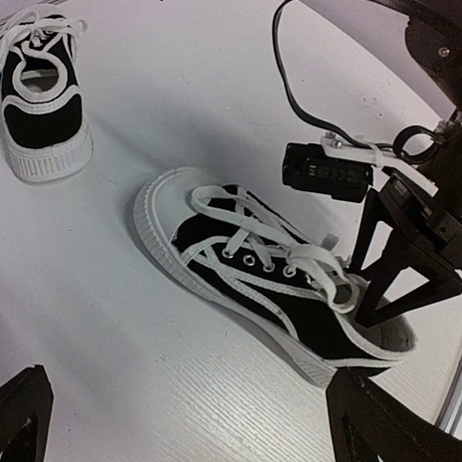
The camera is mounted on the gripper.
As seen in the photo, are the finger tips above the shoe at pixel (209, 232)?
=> no
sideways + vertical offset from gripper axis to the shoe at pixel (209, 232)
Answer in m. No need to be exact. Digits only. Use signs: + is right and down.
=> (0.01, 0.03)
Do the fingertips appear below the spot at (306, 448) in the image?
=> no
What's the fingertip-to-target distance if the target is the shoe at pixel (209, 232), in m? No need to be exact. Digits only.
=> 0.16
